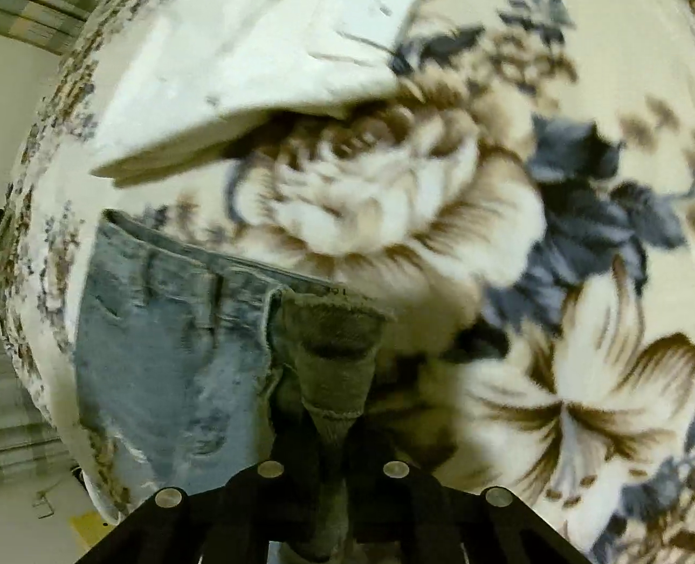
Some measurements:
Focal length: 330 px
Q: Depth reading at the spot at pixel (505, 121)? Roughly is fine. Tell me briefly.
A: Estimated at 0.17 m.
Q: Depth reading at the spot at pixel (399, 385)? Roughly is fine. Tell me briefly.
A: Estimated at 0.18 m.
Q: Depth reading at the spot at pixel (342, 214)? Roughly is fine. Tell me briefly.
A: Estimated at 0.20 m.
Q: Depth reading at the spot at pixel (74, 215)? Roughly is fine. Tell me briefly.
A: Estimated at 0.37 m.
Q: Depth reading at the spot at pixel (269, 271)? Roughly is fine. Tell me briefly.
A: Estimated at 0.21 m.
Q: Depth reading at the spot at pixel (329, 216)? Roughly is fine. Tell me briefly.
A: Estimated at 0.20 m.
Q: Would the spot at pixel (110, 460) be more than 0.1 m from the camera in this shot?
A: yes
